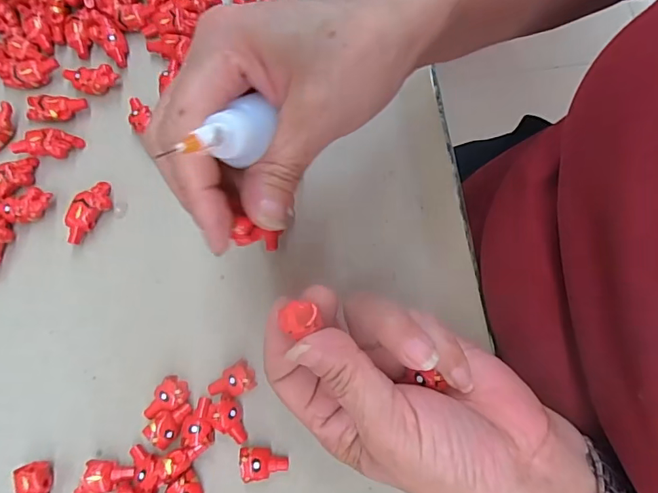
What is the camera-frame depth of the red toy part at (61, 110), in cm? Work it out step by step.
Edges: (27, 108), (87, 108)
True size parallel to the image plane ≈ 4.0 cm
Apparent size = 87 - 27 = 60 px
Focal length ≈ 470 px
Depth = focal length · true size / apparent size = 470 · 4.0 / 60 = 31.3 cm
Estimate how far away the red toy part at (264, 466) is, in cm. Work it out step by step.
Edges: (239, 464), (289, 464)
True size parallel to the image plane ≈ 2.7 cm
Apparent size = 289 - 239 = 50 px
Depth = focal length · true size / apparent size = 470 · 2.7 / 50 = 25.4 cm
